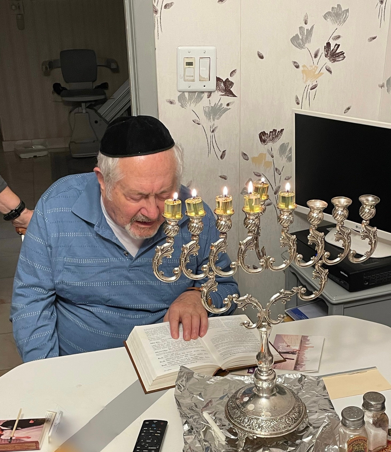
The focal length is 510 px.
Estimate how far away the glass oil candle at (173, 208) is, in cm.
92.4
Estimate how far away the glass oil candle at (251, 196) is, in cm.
91.8
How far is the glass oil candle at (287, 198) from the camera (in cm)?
94.0
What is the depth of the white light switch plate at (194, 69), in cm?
197.2
